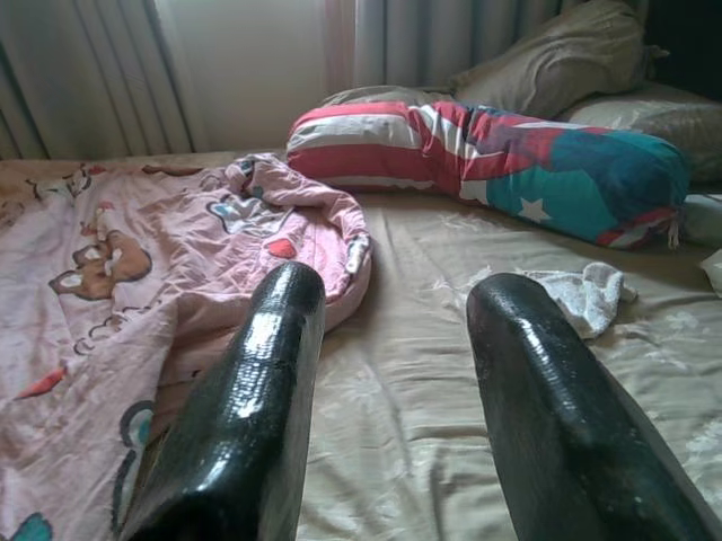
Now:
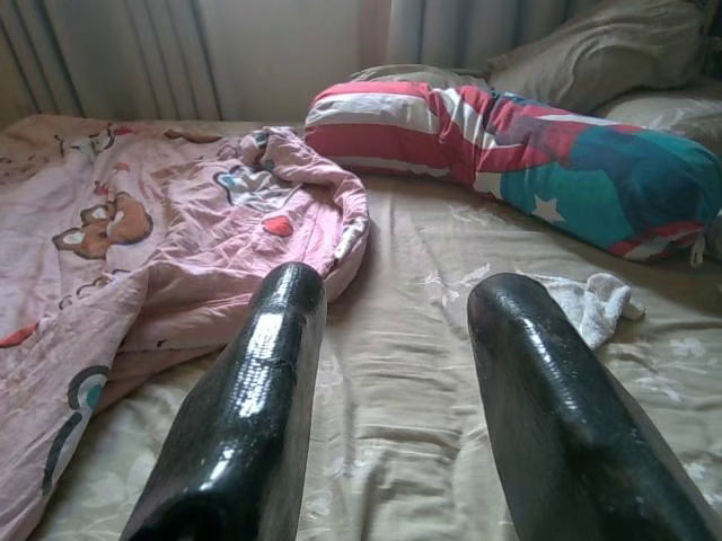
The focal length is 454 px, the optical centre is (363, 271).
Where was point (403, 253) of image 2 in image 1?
[406, 263]
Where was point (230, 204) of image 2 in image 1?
[227, 232]
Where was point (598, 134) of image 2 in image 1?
[573, 137]
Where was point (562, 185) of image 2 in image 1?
[546, 186]
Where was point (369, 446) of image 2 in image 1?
[422, 446]
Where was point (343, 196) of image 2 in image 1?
[340, 215]
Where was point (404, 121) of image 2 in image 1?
[387, 139]
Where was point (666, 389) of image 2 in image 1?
[672, 360]
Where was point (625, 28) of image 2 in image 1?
[577, 42]
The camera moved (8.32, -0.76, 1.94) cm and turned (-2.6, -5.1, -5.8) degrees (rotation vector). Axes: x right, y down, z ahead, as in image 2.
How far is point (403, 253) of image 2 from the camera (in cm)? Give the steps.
Same point in image 1: (406, 263)
Lens distortion: small
With the camera's turn undone = (406, 263) rotated by (2.6, 5.1, 5.8) degrees = (449, 249)
Disparity in x = 449 - 403 = 46 px
Pixels from centre = 449 - 363 = 86 px
Depth = (focal length * move right - pixels from centre * move ahead) / disparity = (454 * 8.32 - 86 * 1.94) / 46 = (3777.28 - 166.84) / 46 = 3610.44 / 46 = 78.5 cm
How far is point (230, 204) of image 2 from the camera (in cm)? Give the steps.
Same point in image 1: (227, 232)
Lens distortion: small
With the camera's turn undone = (227, 232) rotated by (2.6, 5.1, 5.8) degrees = (275, 201)
Disparity in x = 275 - 230 = 45 px
Pixels from centre = 275 - 363 = -88 px
Depth = (focal length * move right - pixels from centre * move ahead) / disparity = (454 * 8.32 - (-88) * 1.94) / 45 = (3777.28 - (-170.72)) / 45 = 3948 / 45 = 87.7 cm
